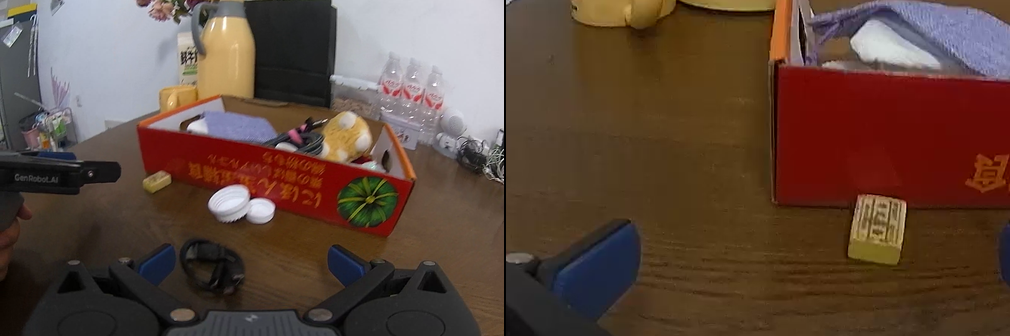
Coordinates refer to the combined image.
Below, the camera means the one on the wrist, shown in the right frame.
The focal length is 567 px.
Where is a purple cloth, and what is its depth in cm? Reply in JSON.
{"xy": [945, 41], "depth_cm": 28.6}
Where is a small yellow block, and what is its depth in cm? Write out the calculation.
Pixel: (877, 228)
Endpoints: (851, 226), (904, 233)
Apparent size = √((904 - 851)² + (233 - 226)²) = 53 px
Real size ≈ 2.2 cm
Depth = focal length × real size / apparent size = 567 × 2.2 / 53 = 23.5 cm
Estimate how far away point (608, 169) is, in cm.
26.8
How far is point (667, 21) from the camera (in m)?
0.453
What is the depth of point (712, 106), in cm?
33.3
